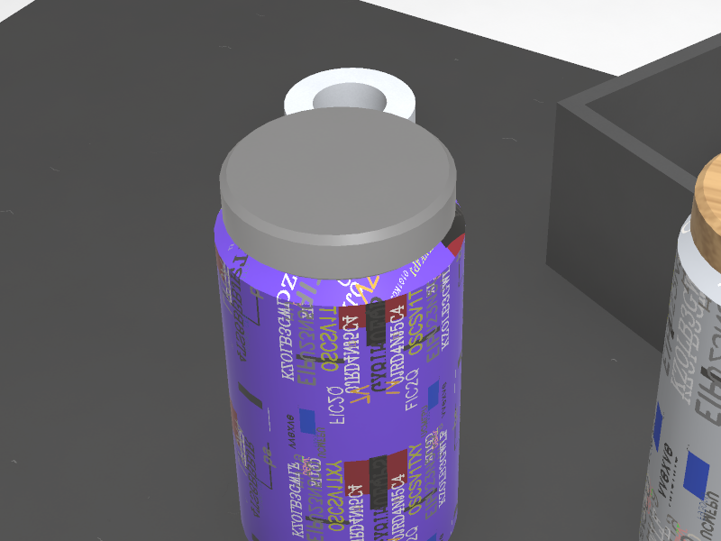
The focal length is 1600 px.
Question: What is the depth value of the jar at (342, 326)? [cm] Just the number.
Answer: 42.7

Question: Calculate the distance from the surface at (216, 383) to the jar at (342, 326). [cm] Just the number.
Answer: 16.0

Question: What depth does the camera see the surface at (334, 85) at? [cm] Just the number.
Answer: 69.9

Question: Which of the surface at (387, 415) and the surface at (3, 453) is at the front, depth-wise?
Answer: surface at (387, 415)

